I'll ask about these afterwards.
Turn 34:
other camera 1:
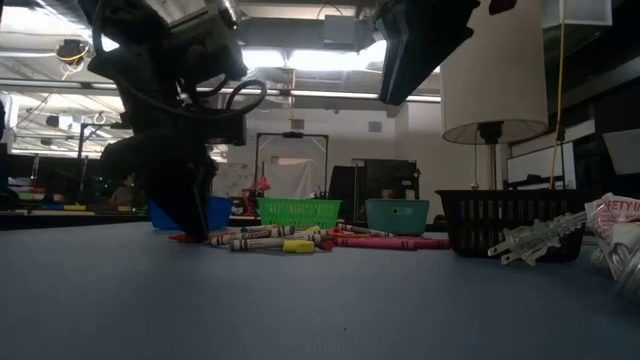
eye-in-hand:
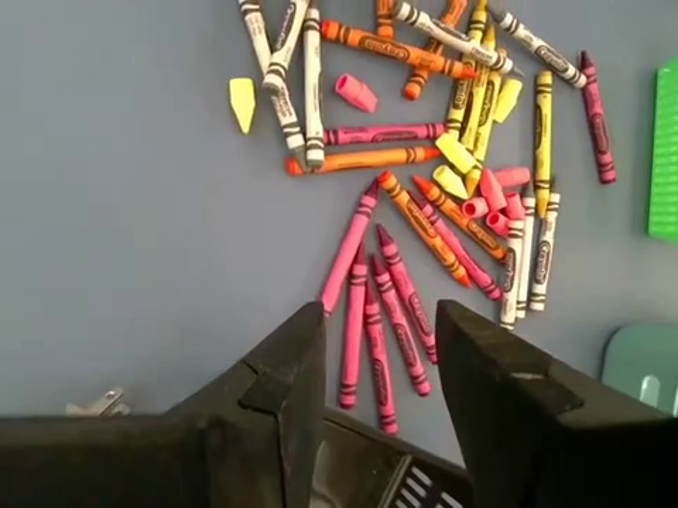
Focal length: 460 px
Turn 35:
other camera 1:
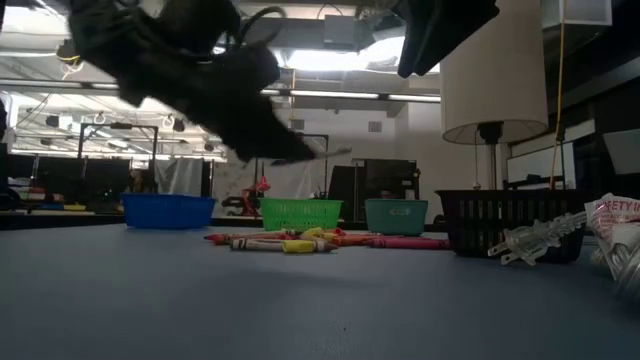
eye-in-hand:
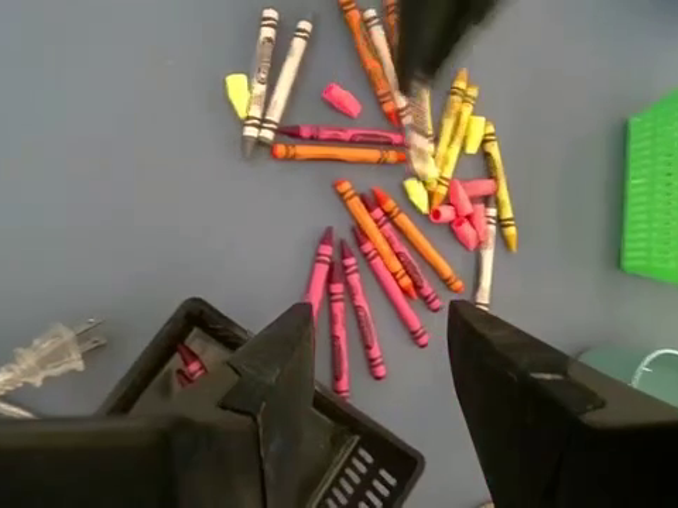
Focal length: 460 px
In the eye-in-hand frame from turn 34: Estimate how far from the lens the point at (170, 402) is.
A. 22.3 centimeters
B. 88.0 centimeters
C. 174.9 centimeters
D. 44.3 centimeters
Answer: A.
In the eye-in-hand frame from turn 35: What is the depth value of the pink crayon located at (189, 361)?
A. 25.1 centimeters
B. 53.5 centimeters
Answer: A.
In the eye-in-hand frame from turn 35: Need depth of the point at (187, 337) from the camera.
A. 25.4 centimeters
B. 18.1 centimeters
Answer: A.
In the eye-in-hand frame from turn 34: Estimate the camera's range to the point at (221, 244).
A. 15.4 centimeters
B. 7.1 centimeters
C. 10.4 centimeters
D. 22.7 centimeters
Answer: D.
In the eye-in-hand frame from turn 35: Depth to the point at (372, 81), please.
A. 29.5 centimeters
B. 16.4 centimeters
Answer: A.
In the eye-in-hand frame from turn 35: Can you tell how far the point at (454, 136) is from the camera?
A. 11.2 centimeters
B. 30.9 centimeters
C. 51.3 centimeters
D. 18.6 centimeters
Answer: B.
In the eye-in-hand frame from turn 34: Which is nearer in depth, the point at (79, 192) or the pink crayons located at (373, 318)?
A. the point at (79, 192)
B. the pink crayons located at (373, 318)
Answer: A.
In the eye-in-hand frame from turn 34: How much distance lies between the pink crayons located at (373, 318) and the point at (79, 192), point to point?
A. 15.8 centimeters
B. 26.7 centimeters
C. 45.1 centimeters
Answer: A.
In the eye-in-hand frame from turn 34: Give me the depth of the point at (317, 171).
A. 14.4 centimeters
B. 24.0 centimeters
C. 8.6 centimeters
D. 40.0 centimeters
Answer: B.
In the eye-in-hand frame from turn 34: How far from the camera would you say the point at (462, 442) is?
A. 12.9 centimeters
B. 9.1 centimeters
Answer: B.
